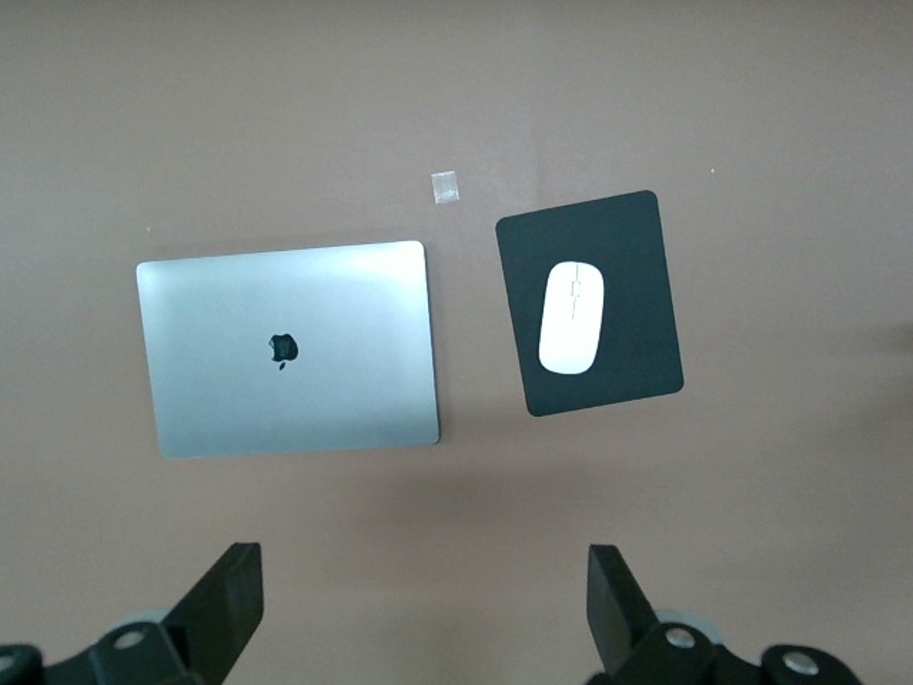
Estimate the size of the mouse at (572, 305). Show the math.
Actual size ≈ 11.6 cm
Endpoints: (565, 374), (578, 261)
Apparent size = √((578 - 565)² + (374 - 261)²) = 114 px
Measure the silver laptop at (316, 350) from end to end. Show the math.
Actual size ≈ 30.2 cm
Endpoints: (148, 364), (431, 341)
Apparent size = √((431 - 148)² + (364 - 341)²) = 284 px
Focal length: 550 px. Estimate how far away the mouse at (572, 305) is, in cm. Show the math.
Depth = focal length · actual size / apparent size = 550 · 11.6 / 114 = 56.0 cm
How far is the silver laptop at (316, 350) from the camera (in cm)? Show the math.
Depth = focal length · actual size / apparent size = 550 · 30.2 / 284 = 58.5 cm
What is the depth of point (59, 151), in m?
0.57
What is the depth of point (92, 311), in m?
0.59
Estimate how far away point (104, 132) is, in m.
0.57
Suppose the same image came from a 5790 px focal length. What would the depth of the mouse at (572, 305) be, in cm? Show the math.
Depth = focal length · actual size / apparent size = 5790 · 11.6 / 114 = 589.2 cm
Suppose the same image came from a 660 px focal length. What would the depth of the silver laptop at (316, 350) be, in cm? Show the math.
Depth = focal length · actual size / apparent size = 660 · 30.2 / 284 = 70.2 cm
